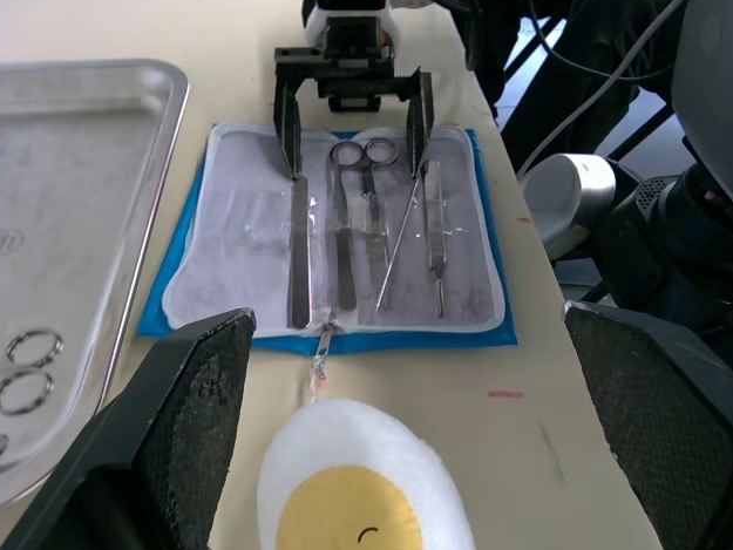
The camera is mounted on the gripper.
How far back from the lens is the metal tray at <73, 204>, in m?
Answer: Approximately 0.29 m.
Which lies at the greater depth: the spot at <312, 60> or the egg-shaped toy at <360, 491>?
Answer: Looks like the spot at <312, 60>.
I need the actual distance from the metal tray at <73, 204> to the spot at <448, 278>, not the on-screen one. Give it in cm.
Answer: Roughly 24 cm.
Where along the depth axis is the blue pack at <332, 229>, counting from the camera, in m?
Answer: 0.26 m from the camera.
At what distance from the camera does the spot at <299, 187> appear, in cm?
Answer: Looks like 28 cm.
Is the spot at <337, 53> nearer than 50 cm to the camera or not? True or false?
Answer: true
